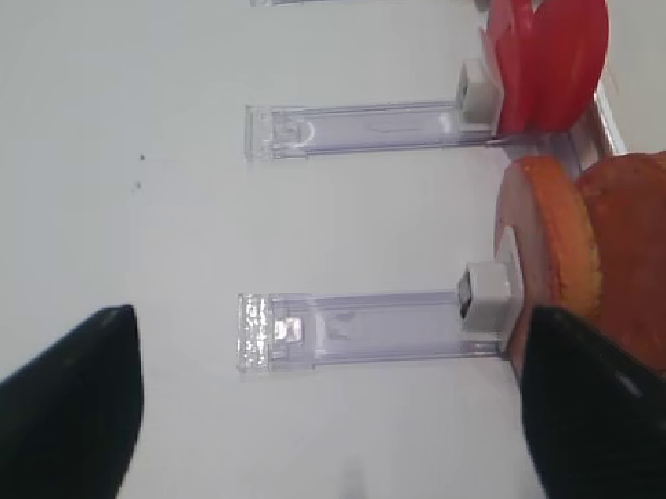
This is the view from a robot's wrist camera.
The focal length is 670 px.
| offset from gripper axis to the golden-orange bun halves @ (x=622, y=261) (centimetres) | 12.3 to the right and 6.7 down |
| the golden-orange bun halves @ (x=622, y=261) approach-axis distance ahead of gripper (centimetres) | 14.6 |
